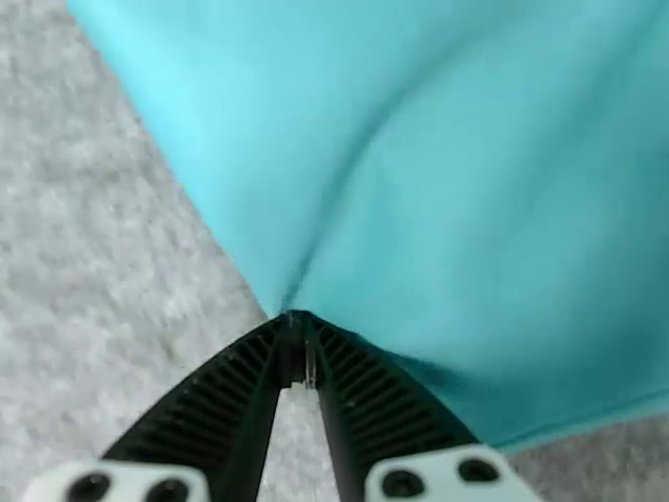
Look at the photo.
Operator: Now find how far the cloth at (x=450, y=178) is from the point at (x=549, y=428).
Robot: Close to 6.9 cm.
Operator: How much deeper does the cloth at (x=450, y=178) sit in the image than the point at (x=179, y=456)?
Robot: Roughly 3.6 cm.
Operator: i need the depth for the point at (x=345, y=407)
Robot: The camera is 9.3 cm from the point at (x=345, y=407).
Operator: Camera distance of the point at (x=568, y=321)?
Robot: Depth: 11.8 cm.
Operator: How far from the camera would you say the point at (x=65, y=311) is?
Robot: 13.9 cm from the camera.
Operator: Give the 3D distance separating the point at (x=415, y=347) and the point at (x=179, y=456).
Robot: roughly 6.6 cm
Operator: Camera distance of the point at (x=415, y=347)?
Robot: I'd say 12.4 cm.
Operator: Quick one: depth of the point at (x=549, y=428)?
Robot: 12.2 cm or so.
